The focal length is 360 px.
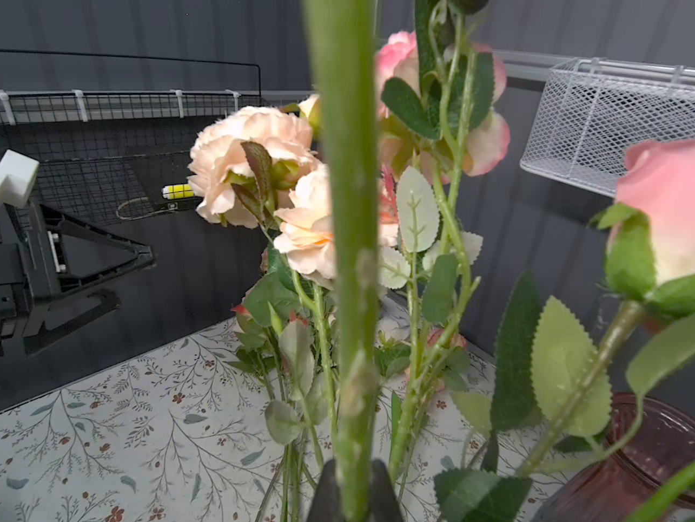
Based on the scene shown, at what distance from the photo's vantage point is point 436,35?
15.4 centimetres

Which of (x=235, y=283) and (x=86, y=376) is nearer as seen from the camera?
(x=86, y=376)

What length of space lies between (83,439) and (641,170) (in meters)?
0.644

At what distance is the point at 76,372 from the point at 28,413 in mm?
110

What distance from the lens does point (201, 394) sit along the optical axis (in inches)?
22.38

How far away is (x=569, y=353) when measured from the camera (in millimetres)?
142

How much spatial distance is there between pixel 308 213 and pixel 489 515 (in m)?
0.140

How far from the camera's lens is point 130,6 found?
505 millimetres

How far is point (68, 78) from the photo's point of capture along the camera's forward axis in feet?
1.591

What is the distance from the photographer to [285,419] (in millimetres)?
179

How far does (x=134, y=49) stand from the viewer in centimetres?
52.4

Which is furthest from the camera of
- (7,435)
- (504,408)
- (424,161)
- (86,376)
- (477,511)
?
(86,376)

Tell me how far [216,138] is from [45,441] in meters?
0.533

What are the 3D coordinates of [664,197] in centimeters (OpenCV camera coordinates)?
(10.3, -1.9, 11.6)

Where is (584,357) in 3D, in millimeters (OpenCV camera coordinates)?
(93, 36, 140)

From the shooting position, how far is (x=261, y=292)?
20.7 centimetres

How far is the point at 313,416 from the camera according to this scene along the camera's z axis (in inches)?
7.57

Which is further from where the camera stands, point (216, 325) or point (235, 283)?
point (235, 283)

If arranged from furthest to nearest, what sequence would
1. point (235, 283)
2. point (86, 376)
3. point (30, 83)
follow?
1. point (235, 283)
2. point (86, 376)
3. point (30, 83)

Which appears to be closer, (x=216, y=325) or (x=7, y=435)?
(x=7, y=435)

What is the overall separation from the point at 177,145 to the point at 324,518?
0.627 metres

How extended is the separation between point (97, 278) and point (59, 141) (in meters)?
0.343

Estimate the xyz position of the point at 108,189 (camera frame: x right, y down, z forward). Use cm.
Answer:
(-35.0, -9.7, 55.0)
